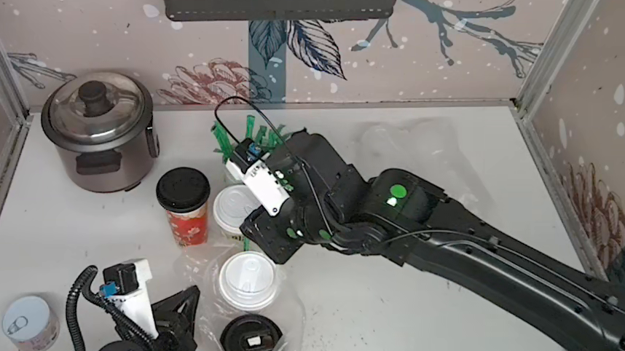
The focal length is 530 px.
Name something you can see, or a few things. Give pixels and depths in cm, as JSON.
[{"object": "white can left side", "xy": [28, 321], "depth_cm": 85.6}, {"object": "silver rice cooker", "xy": [101, 132], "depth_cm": 93.6}]
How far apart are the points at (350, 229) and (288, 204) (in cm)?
12.4
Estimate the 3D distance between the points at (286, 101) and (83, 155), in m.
0.510
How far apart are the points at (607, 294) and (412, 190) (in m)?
0.177
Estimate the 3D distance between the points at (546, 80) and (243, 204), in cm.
80.2
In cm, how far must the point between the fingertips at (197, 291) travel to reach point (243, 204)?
18.5
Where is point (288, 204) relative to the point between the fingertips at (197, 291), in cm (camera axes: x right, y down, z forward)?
11.6, -12.5, -8.7
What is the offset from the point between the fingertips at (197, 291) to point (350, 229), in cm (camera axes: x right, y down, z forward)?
16.6, -11.3, -20.0
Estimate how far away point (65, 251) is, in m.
1.014
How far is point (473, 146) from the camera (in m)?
1.158
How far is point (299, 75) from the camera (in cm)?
123.3
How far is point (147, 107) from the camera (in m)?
1.012
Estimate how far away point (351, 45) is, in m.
1.167
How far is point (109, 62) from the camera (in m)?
1.197
